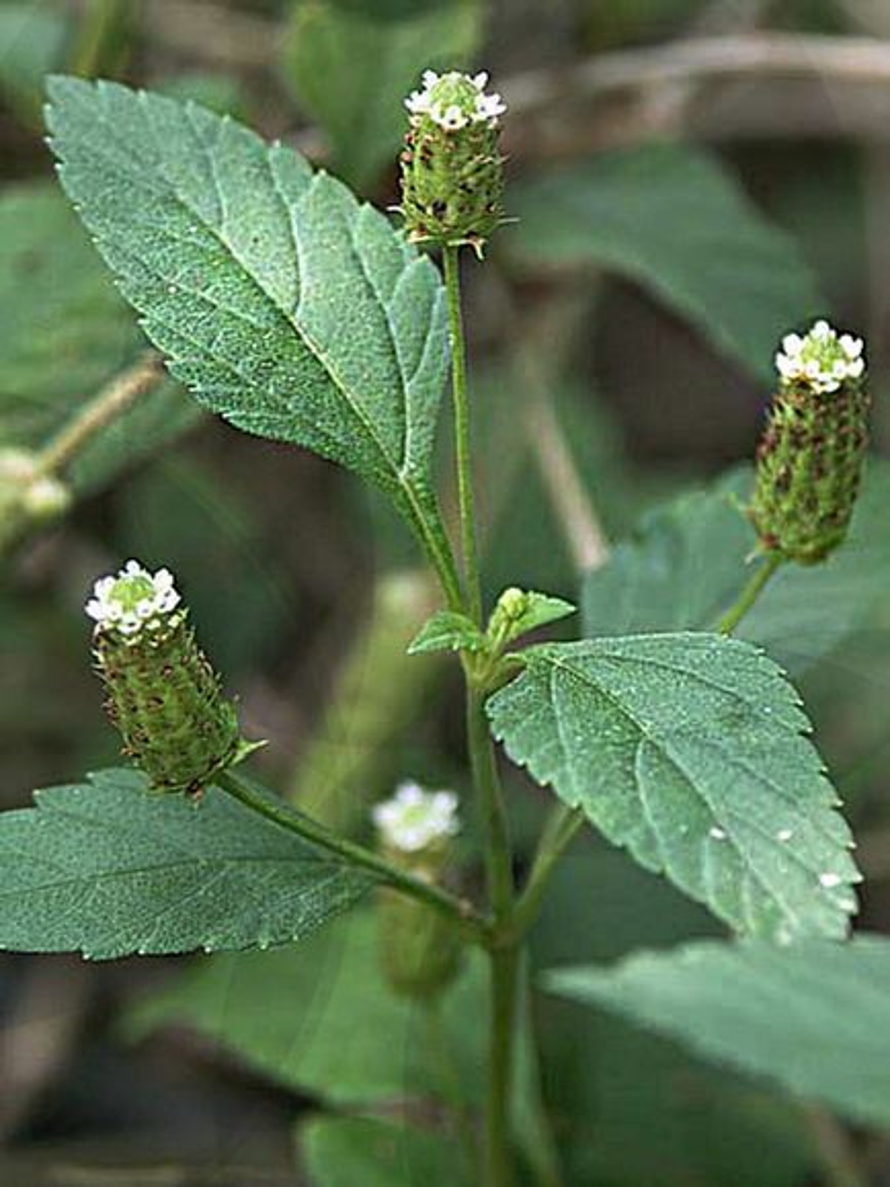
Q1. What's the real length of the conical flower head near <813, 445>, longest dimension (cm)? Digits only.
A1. 1.9

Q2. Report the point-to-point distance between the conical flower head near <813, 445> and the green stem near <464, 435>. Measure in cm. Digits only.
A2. 2.9

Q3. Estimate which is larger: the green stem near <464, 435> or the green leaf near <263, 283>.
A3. green leaf

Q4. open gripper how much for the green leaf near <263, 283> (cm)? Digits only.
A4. 2.1

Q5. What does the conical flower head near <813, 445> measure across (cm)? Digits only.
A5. 0.8

